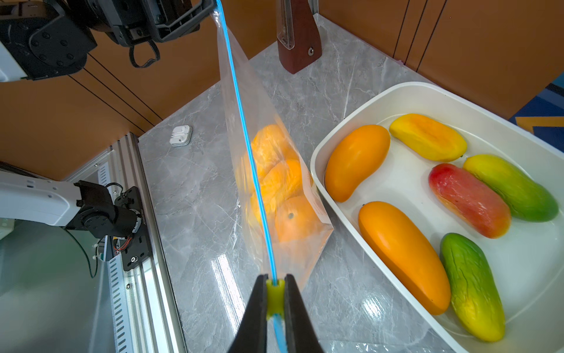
How far off are the gripper fingertips from the mango at 474,299?
(A) 32 centimeters (B) 55 centimeters (C) 93 centimeters (D) 159 centimeters
-> (A) 32 centimeters
